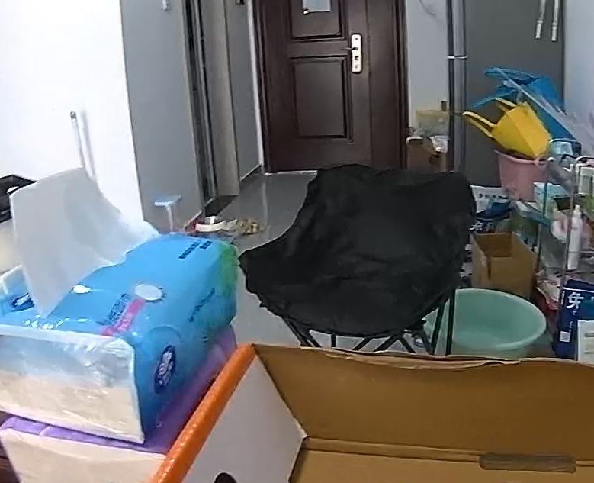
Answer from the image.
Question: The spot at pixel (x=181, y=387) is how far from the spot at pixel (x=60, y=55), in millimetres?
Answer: roughly 2570 millimetres

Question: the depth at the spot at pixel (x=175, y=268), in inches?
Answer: roughly 11.7 inches

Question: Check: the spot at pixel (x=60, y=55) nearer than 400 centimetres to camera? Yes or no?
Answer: yes

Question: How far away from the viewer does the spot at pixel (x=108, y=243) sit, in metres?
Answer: roughly 0.300 metres

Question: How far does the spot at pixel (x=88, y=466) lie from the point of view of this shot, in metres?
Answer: roughly 0.245 metres

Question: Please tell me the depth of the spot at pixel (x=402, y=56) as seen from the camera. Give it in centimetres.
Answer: roughly 427.5 centimetres

